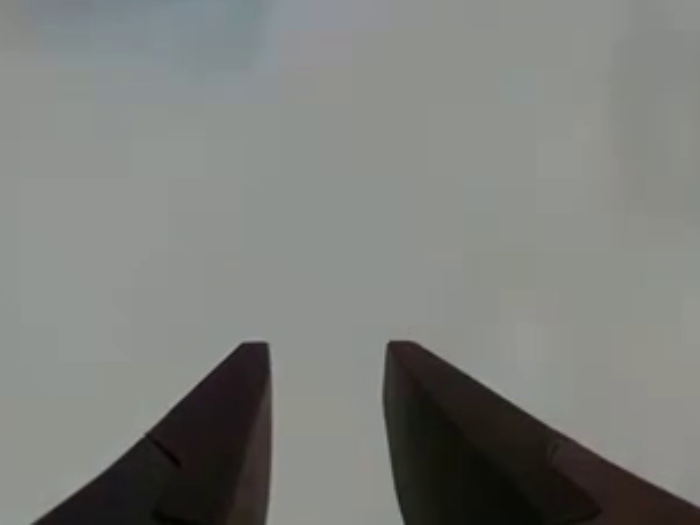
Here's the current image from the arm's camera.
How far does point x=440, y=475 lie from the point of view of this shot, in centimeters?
8.5 cm.
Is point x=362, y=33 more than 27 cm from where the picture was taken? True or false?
True.
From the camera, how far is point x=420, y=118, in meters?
0.322 m.
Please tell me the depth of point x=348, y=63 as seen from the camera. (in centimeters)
32.9 cm.
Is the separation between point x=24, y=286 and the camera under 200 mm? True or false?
False.
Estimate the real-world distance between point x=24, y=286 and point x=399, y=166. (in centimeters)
15.1 cm.
